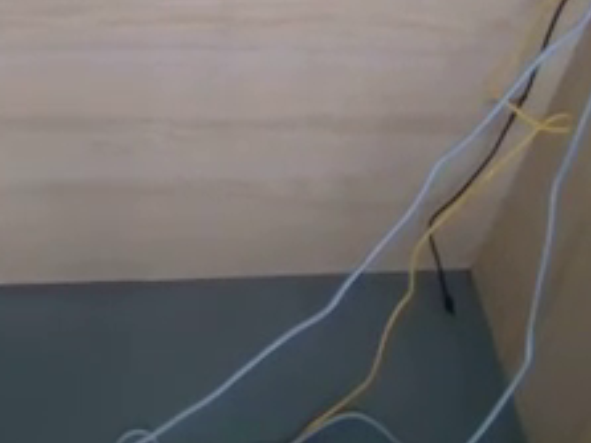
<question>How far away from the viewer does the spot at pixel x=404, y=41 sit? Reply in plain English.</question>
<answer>Its depth is about 95.5cm.</answer>
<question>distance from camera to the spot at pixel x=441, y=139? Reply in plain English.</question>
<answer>Depth: 108.4cm.</answer>
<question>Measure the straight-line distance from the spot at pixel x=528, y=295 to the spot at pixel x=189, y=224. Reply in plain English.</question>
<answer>Around 43.0cm, point to point.</answer>
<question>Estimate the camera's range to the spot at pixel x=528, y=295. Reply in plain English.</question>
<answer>Depth: 113.9cm.</answer>
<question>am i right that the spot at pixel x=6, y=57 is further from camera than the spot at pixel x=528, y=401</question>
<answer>No.</answer>
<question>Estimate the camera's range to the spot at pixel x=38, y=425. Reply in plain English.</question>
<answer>It's about 108.2cm away.</answer>
